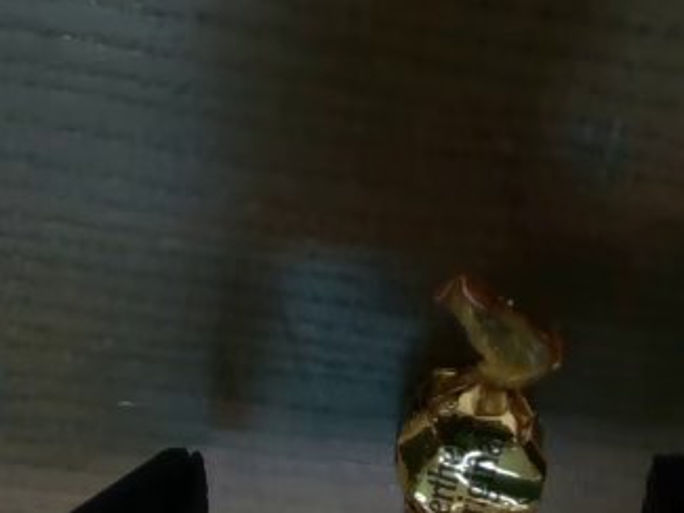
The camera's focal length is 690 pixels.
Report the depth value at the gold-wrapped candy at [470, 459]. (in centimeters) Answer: Somewhere near 9.2 centimeters.
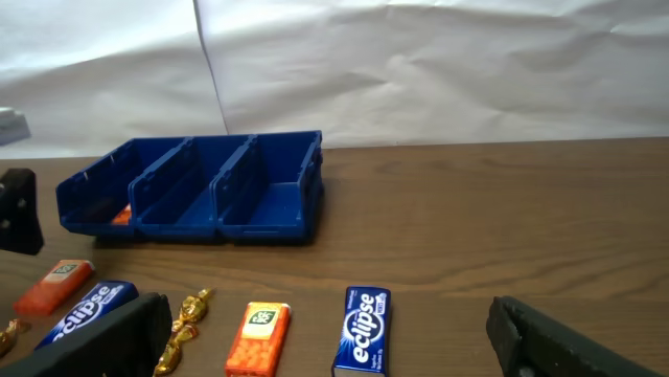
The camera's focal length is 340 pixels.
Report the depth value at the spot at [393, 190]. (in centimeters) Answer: Somewhere near 48.4 centimeters.
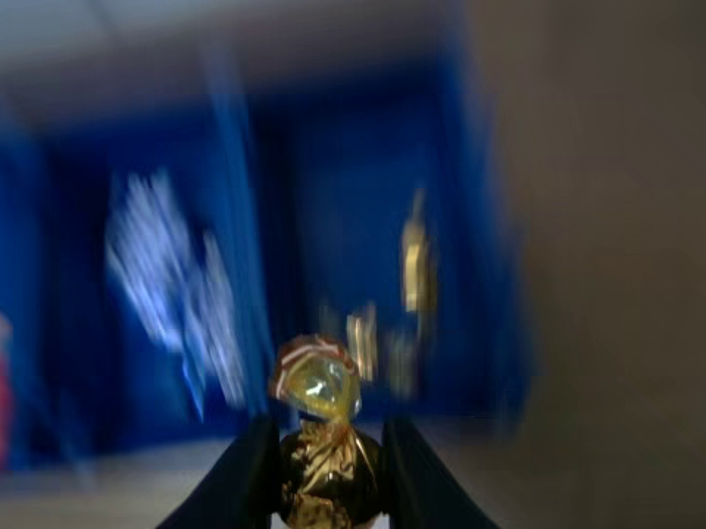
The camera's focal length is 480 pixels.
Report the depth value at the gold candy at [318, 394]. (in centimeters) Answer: Somewhere near 8.6 centimeters.
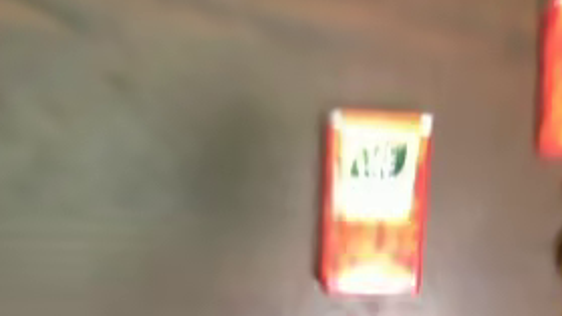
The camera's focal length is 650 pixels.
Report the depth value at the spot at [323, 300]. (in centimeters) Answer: Somewhere near 23.8 centimeters.
